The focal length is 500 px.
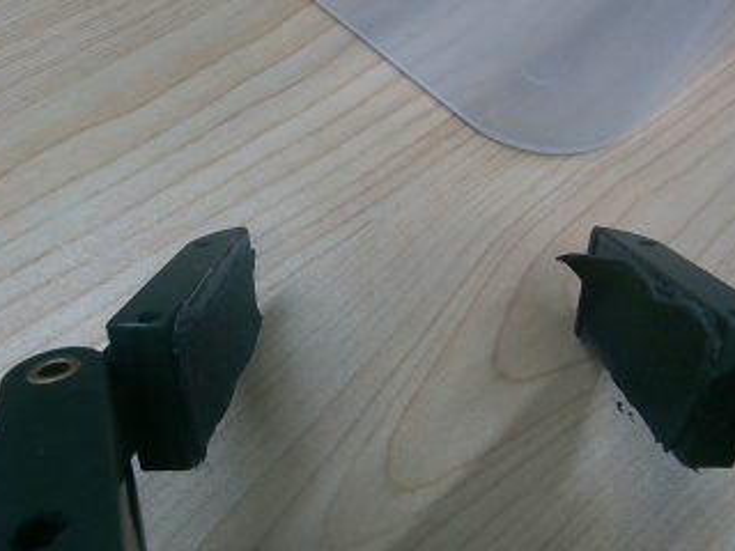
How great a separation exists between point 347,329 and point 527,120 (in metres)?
0.074

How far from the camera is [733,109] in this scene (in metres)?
0.132

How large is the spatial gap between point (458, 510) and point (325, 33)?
13.0cm

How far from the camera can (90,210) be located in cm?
12.2

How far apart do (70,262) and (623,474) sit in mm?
127

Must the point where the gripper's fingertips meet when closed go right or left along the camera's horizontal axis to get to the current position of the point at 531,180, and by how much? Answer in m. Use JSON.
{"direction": "right", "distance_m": 0.027}

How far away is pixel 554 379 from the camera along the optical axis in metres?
0.102

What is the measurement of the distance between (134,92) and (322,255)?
0.073 meters

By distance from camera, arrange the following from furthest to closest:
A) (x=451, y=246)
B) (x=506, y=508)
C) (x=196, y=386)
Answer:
(x=451, y=246) > (x=506, y=508) > (x=196, y=386)

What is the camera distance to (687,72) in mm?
138

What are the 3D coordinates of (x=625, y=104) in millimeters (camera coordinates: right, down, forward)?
(70, -46, 132)

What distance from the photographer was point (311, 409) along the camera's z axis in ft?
0.331

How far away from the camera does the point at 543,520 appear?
0.091m

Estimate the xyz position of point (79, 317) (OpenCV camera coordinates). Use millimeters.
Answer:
(-63, 9, 111)

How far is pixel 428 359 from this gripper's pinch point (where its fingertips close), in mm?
17

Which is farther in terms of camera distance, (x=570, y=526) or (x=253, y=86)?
(x=253, y=86)

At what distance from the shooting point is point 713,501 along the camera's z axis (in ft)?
0.300

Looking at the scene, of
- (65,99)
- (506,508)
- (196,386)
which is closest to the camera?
(196,386)

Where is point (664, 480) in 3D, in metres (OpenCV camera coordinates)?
(0.057, 0.040, 0.093)

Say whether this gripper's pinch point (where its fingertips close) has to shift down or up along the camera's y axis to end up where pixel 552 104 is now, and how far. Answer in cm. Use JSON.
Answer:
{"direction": "up", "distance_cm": 4.8}

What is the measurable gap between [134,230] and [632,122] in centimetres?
13.0

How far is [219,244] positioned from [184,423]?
33mm

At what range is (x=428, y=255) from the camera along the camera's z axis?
11.5 centimetres

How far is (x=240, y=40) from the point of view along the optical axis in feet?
0.477

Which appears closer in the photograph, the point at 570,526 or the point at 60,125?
the point at 570,526

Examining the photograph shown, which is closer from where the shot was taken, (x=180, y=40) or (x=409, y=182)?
(x=409, y=182)

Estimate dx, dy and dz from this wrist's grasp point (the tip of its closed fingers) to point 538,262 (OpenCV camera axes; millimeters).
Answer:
(26, -5, 2)
